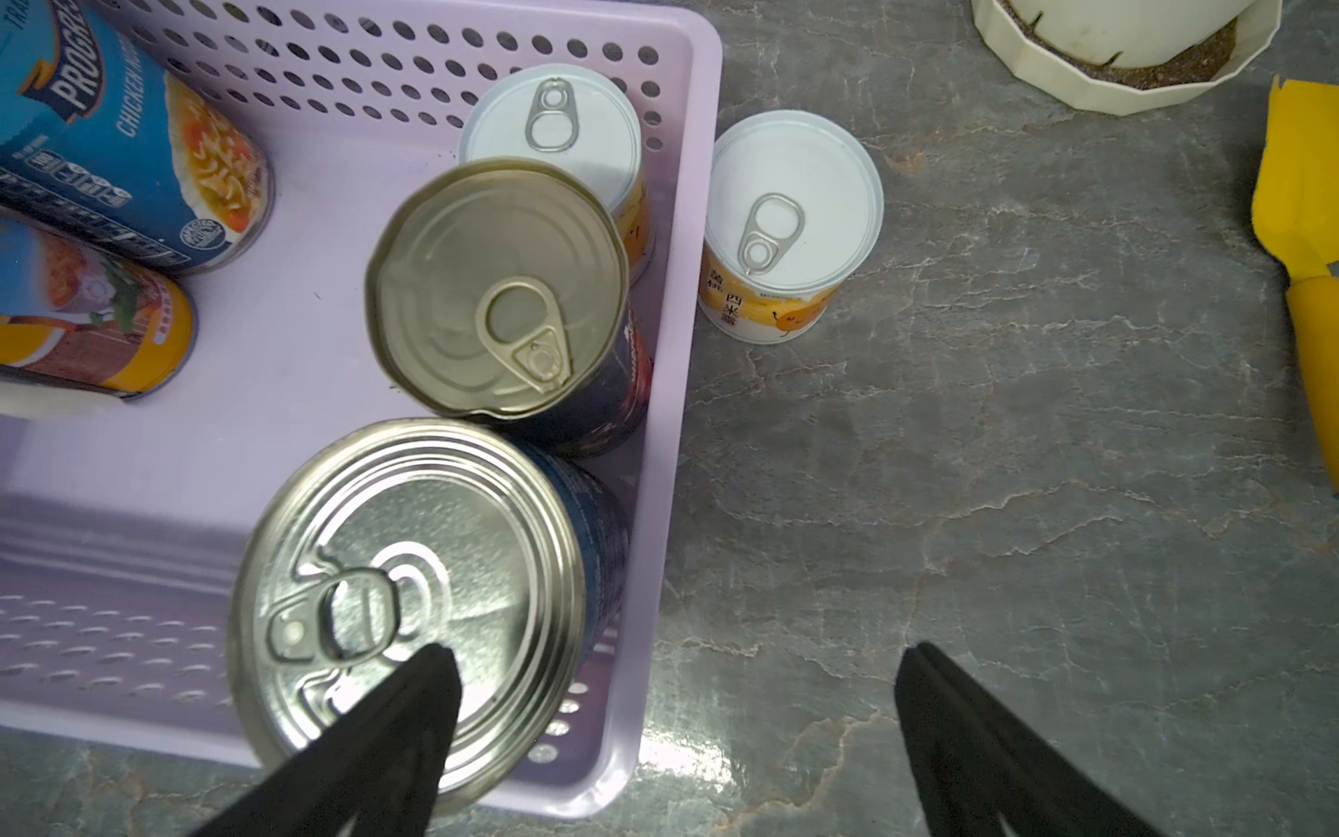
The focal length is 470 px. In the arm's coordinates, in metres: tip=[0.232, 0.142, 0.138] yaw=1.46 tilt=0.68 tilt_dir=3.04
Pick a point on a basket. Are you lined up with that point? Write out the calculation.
Basket: at (137, 489)
Where the gripper would land if it went straight down: (675, 587)
Offset right in the image ≈ -0.263 m
Offset up in the image ≈ 0.039 m
Image right, in the arm's axes = (cos(yaw), sin(yaw)) = (cos(1.46), sin(1.46)) = (0.111, 0.994)
Image up, in the arm's axes = (-sin(yaw), cos(yaw)) = (-0.994, 0.111)
Move = offset right × image right + offset up × image up = -0.263 × (0.111, 0.994) + 0.039 × (-0.994, 0.111) = (-0.068, -0.257) m
Target = tip + move = (0.232, 0.142) + (-0.068, -0.257) = (0.164, -0.115) m
Length of the move = √((-0.068)² + (-0.257)²) = 0.266 m
Lined up (within 0.02 m)? 0.266 ≥ 0.02, so no
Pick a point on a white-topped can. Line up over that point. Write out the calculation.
White-topped can: at (797, 190)
Where the gripper would land if it went straight down: (675, 587)
Offset right in the image ≈ 0.049 m
Offset up in the image ≈ 0.150 m
Image right, in the arm's axes = (cos(yaw), sin(yaw)) = (cos(1.46), sin(1.46)) = (0.111, 0.994)
Image up, in the arm's axes = (-sin(yaw), cos(yaw)) = (-0.994, 0.111)
Move = offset right × image right + offset up × image up = 0.049 × (0.111, 0.994) + 0.150 × (-0.994, 0.111) = (-0.144, 0.065) m
Target = tip + move = (0.232, 0.142) + (-0.144, 0.065) = (0.088, 0.207) m
Length of the move = √((-0.144)² + 0.065²) = 0.158 m
Lined up before moving (within 0.02 m)? 0.158 ≥ 0.02, so no
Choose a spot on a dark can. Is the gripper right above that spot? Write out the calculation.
Dark can: at (504, 329)
Where the gripper would land if it went straight down: (675, 587)
Offset right in the image ≈ -0.049 m
Offset up in the image ≈ 0.077 m
Image right, in the arm's axes = (cos(yaw), sin(yaw)) = (cos(1.46), sin(1.46)) = (0.111, 0.994)
Image up, in the arm's axes = (-sin(yaw), cos(yaw)) = (-0.994, 0.111)
Move = offset right × image right + offset up × image up = -0.049 × (0.111, 0.994) + 0.077 × (-0.994, 0.111) = (-0.082, -0.040) m
Target = tip + move = (0.232, 0.142) + (-0.082, -0.040) = (0.150, 0.102) m
Length of the move = √((-0.082)² + (-0.040)²) = 0.091 m
Lined up (within 0.02 m)? 0.091 ≥ 0.02, so no
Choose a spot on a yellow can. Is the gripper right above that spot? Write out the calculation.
Yellow can: at (127, 312)
Where the gripper would land if it went straight down: (675, 587)
Offset right in the image ≈ -0.250 m
Offset up in the image ≈ 0.112 m
Image right, in the arm's axes = (cos(yaw), sin(yaw)) = (cos(1.46), sin(1.46)) = (0.111, 0.994)
Image up, in the arm's axes = (-sin(yaw), cos(yaw)) = (-0.994, 0.111)
Move = offset right × image right + offset up × image up = -0.250 × (0.111, 0.994) + 0.112 × (-0.994, 0.111) = (-0.139, -0.236) m
Target = tip + move = (0.232, 0.142) + (-0.139, -0.236) = (0.093, -0.094) m
Length of the move = √((-0.139)² + (-0.236)²) = 0.274 m
Lined up (within 0.02 m)? 0.274 ≥ 0.02, so no
